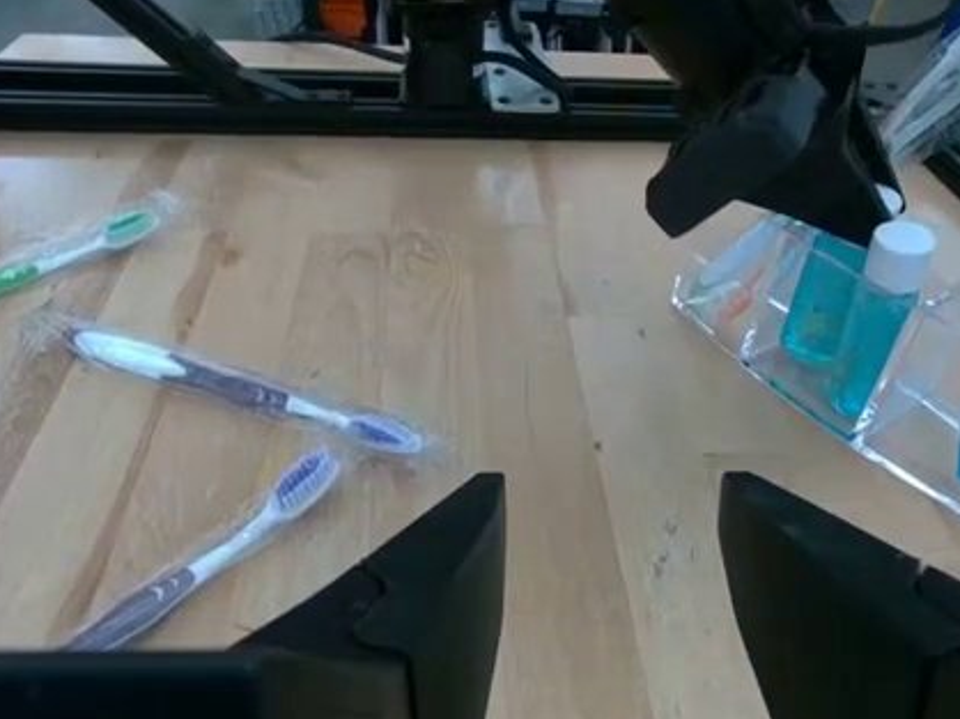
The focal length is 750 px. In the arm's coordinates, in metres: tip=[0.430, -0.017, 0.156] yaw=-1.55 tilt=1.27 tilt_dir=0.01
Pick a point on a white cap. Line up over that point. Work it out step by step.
White cap: at (901, 246)
Going straight down, the gripper lands: below the picture
Gap right in the picture ≈ 0.130 m
Gap up in the picture ≈ 0.178 m
Picture right, in the arm's axes = (cos(yaw), sin(yaw)) = (cos(-1.55), sin(-1.55)) = (0.021, -1.000)
Picture up, in the arm's axes = (-sin(yaw), cos(yaw)) = (1.000, 0.021)
Move = gap right · picture right + gap up · picture up = 0.130 · (0.021, -1.000) + 0.178 · (1.000, 0.021) = (0.181, -0.126) m
Goal = tip + move = (0.430, -0.017) + (0.181, -0.126) = (0.611, -0.143) m
Distance to move = √(0.181² + (-0.126)²) = 0.221 m
Lined up already (within 0.02 m)? 0.221 ≥ 0.02, so no
